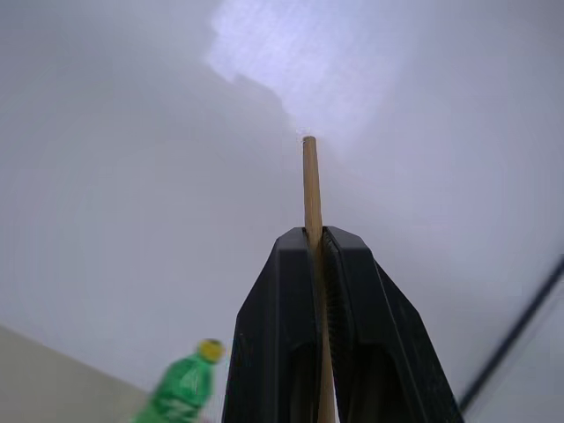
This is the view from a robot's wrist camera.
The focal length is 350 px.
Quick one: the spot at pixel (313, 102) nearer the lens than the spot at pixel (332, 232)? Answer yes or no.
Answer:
No.
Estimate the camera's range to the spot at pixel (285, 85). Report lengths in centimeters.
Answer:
52.4
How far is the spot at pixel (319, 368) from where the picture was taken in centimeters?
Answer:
6.4
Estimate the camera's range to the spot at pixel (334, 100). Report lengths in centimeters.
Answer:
52.9
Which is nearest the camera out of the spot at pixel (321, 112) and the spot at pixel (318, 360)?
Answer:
spot at pixel (318, 360)
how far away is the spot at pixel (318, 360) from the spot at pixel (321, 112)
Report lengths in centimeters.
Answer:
51.4
